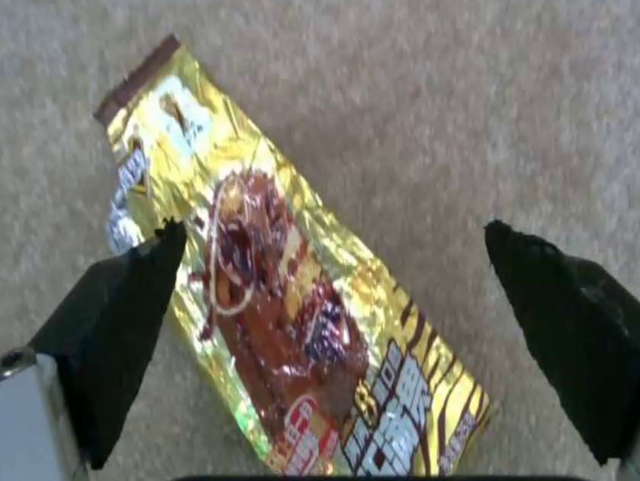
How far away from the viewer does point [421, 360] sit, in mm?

141 millimetres.

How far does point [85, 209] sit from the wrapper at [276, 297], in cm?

9.3 centimetres.

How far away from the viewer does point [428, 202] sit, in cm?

18.2 centimetres.

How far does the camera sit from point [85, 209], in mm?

160 millimetres.

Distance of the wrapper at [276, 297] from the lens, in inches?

5.6 inches.

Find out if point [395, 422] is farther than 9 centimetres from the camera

Yes.

